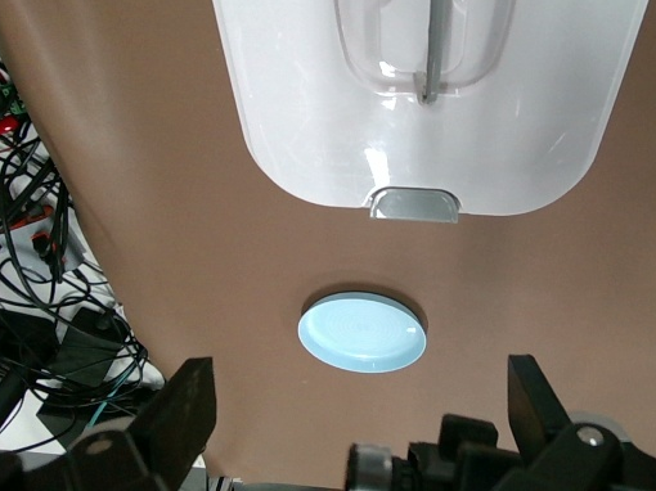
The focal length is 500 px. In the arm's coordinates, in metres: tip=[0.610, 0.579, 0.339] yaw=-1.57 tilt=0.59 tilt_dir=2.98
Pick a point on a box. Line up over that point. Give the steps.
Box: at (423, 28)
Spot straight below the gripper: (404, 89)
Offset right in the image: about 0.011 m
Offset up in the image: about 0.039 m
Image right, in the arm's axes = (cos(yaw), sin(yaw)) = (cos(-1.57), sin(-1.57)) = (0.001, -1.000)
Image up, in the arm's axes = (-sin(yaw), cos(yaw)) = (1.000, 0.001)
Move = offset right * image right + offset up * image up = 0.011 * (0.001, -1.000) + 0.039 * (1.000, 0.001) = (0.039, -0.011) m
New position = tip + move = (0.610, 0.579) + (0.039, -0.011) = (0.649, 0.568) m
Distance to move = sqrt(0.039^2 + (-0.011)^2) = 0.041 m
Lined up already (within 0.02 m)? 0.041 >= 0.02, so no
